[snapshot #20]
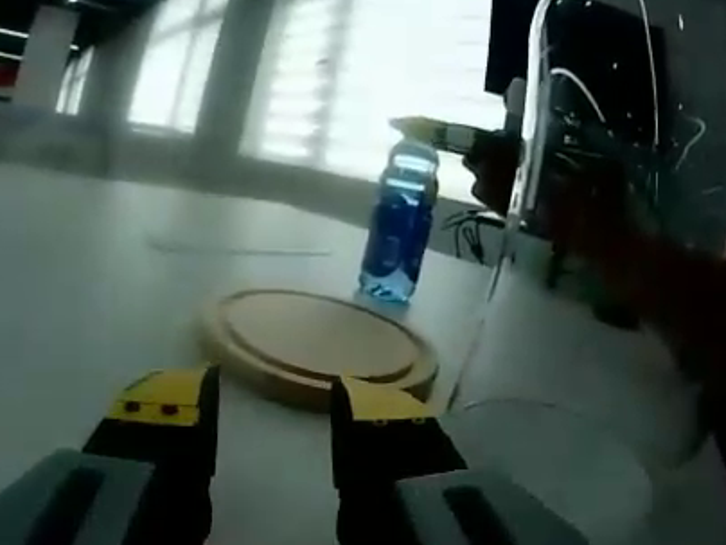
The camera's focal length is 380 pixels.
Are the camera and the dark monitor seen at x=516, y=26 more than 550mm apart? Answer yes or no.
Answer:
yes
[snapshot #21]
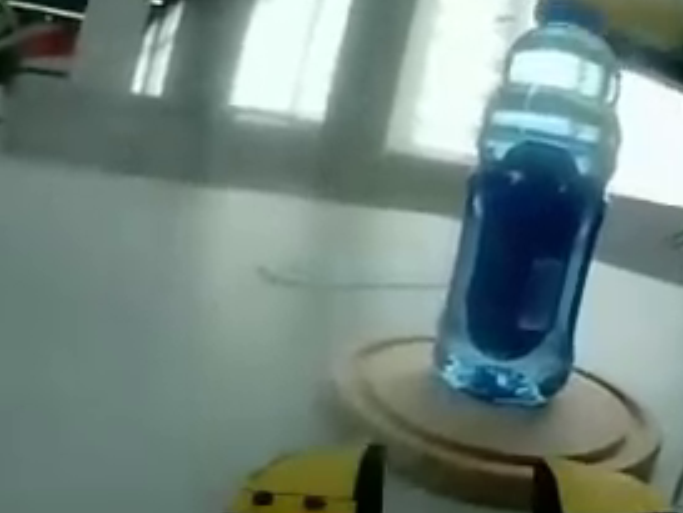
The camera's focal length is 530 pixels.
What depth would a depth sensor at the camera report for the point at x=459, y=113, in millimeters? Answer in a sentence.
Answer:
Relative to the camera, the point at x=459, y=113 sits at a depth of 2051mm.
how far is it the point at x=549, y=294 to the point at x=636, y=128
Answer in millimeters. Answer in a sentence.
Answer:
Measured point to point, the point at x=549, y=294 and the point at x=636, y=128 are 1438mm apart.
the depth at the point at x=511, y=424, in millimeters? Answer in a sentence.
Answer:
The distance between the lens and the point at x=511, y=424 is 219mm.
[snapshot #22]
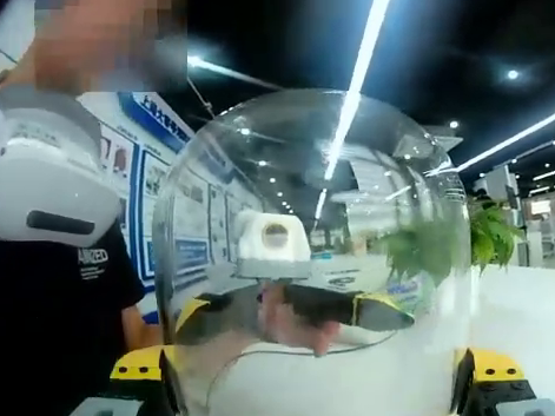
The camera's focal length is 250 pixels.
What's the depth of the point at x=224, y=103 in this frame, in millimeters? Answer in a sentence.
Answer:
The distance between the lens and the point at x=224, y=103 is 3108mm.
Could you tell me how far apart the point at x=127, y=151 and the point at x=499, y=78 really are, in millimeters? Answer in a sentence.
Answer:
Measured point to point, the point at x=127, y=151 and the point at x=499, y=78 are 3935mm apart.
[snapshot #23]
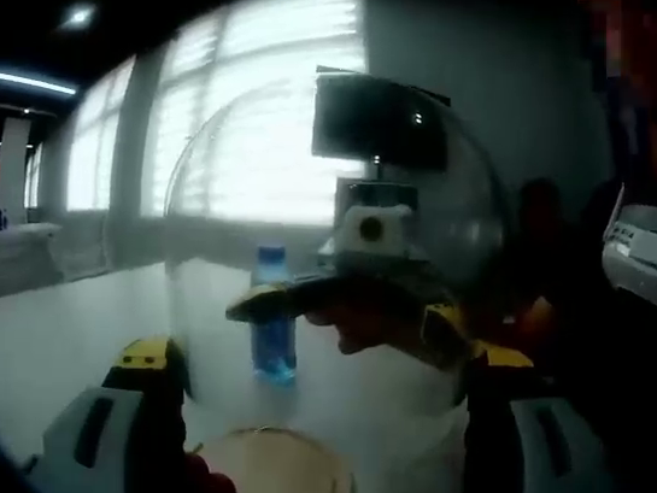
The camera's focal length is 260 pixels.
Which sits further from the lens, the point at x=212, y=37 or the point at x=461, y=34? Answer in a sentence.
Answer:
Checking the point at x=461, y=34 against the point at x=212, y=37, the farther from the camera turns out to be the point at x=212, y=37.
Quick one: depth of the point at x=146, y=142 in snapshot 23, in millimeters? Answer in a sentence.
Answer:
The estimated depth of the point at x=146, y=142 in snapshot 23 from the camera is 1674mm.
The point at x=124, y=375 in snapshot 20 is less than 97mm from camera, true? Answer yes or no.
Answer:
no
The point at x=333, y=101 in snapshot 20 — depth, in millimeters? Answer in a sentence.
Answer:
The distance between the lens and the point at x=333, y=101 in snapshot 20 is 1814mm.
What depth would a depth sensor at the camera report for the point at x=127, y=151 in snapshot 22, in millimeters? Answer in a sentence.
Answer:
The distance from the camera to the point at x=127, y=151 in snapshot 22 comes out to 1718mm.
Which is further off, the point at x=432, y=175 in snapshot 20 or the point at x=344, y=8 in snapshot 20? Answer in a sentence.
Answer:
Of the pair the point at x=432, y=175 in snapshot 20 and the point at x=344, y=8 in snapshot 20, the one farther out is the point at x=344, y=8 in snapshot 20.
